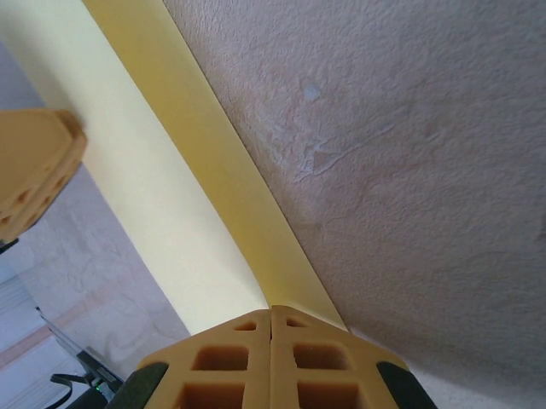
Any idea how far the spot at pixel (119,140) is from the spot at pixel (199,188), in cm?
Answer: 4.1 centimetres
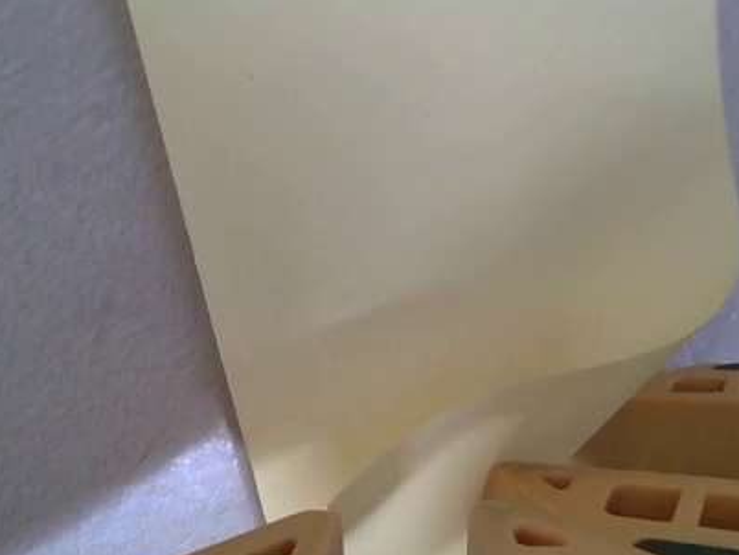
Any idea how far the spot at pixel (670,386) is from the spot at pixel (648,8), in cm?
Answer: 7.5 centimetres
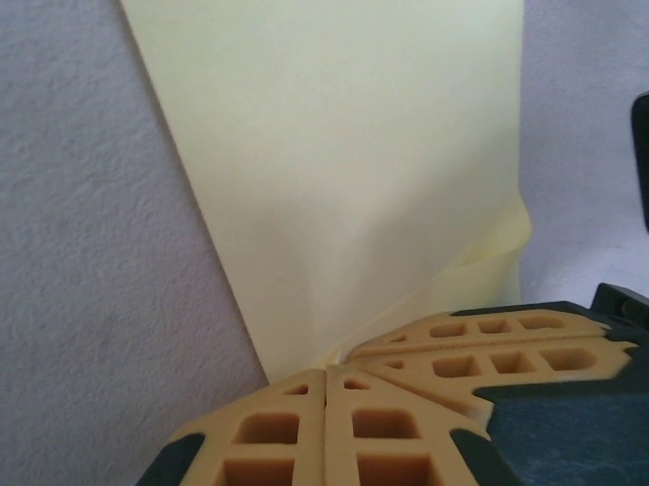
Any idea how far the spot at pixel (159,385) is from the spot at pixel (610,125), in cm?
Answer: 18.2 centimetres
